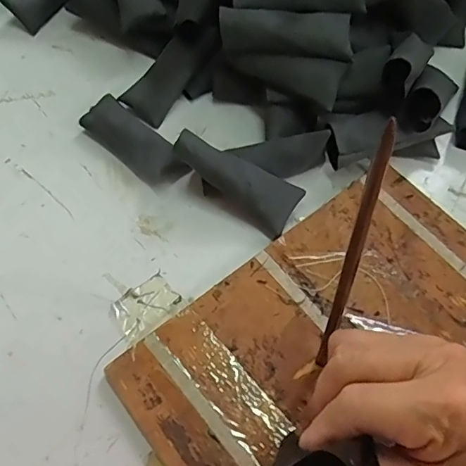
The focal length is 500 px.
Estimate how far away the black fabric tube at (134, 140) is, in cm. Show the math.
Endpoints: (92, 107), (177, 180)
Real span ≈ 9.6 cm
Span in pixels = √((177 − 92)² + (180 − 107)²) = 112 px
Depth = focal length × real span ÷ span in pixels = 500 × 9.6 ÷ 112 = 42.9 cm
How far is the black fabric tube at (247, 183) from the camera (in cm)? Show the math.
Endpoints: (174, 144), (290, 214)
Real span ≈ 10.7 cm
Span in pixels = √((290 − 174)² + (214 − 144)²) = 135 px
Depth = focal length × real span ÷ span in pixels = 500 × 10.7 ÷ 135 = 39.6 cm
